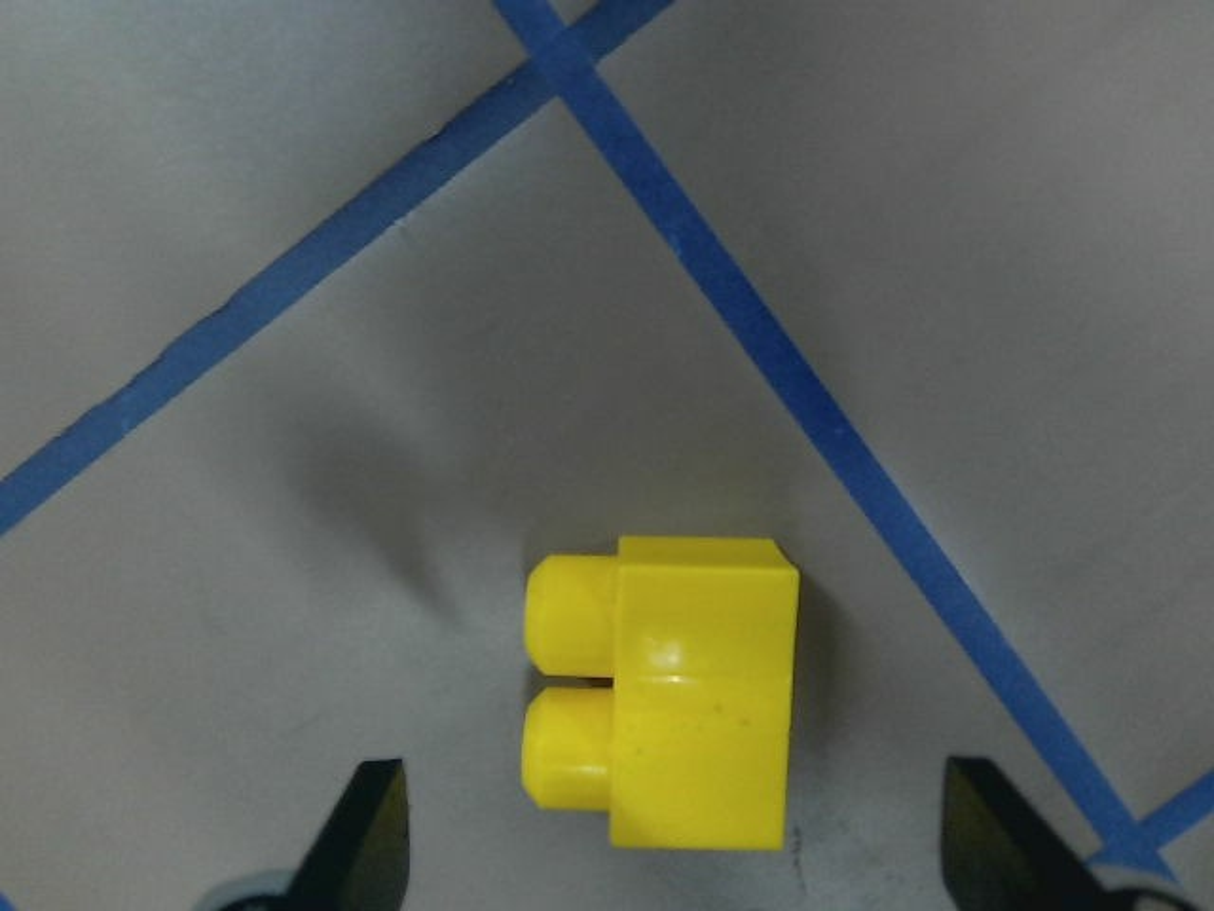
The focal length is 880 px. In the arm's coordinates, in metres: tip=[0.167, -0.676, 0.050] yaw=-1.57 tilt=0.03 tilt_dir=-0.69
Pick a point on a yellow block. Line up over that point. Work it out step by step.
Yellow block: at (676, 750)
Going straight down, the gripper lands at: (669, 718)
Offset right in the picture ≈ 0.002 m
Offset up in the picture ≈ -0.007 m
Picture right, in the arm's axes = (cos(yaw), sin(yaw)) = (cos(-1.57), sin(-1.57)) = (0.001, -1.000)
Picture up, in the arm's axes = (-sin(yaw), cos(yaw)) = (1.000, 0.001)
Move = offset right × picture right + offset up × picture up = 0.002 × (0.001, -1.000) + (-0.007) × (1.000, 0.001) = (-0.007, -0.002) m
Target = tip + move = (0.167, -0.676) + (-0.007, -0.002) = (0.160, -0.678) m
Length of the move = √((-0.007)² + (-0.002)²) = 0.007 m
Already lined up (within 0.02 m)? 0.007 < 0.02, so yes
